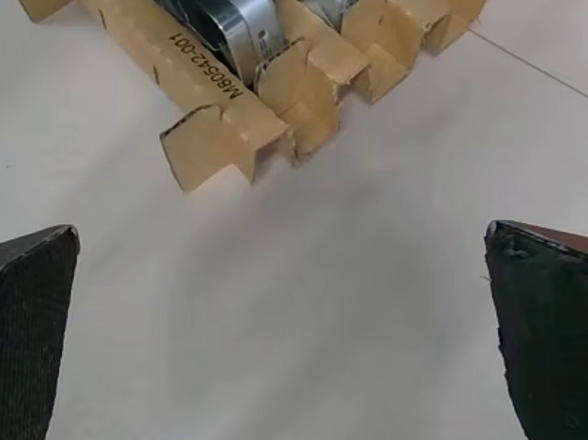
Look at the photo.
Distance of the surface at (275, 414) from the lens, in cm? Approximately 20.7 cm.
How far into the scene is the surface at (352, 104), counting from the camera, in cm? Approximately 27.2 cm.
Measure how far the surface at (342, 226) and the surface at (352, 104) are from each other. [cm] Approximately 6.3 cm.
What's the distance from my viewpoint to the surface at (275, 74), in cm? Approximately 23.3 cm.
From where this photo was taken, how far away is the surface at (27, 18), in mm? Approximately 291 mm.
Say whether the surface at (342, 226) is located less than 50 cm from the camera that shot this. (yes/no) Yes.
